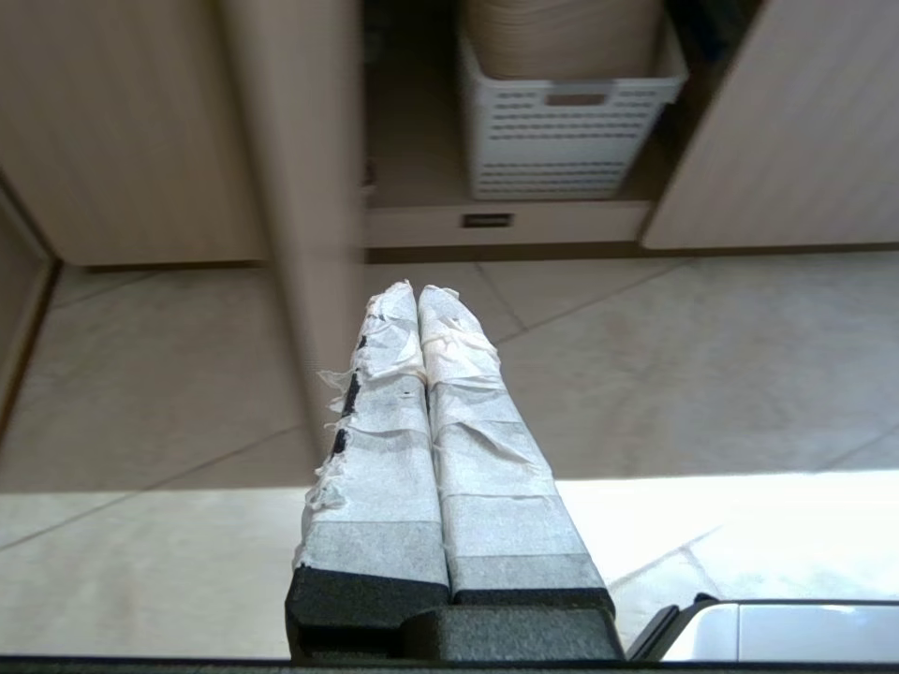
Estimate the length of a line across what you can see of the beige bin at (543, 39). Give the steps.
True span ≈ 23.5 cm
Opposite edges: (470, 39), (656, 39)
Apparent span = 656 − 470 = 186 px
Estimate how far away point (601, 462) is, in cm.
75.5
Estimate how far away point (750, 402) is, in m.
0.80
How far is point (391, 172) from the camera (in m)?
0.93
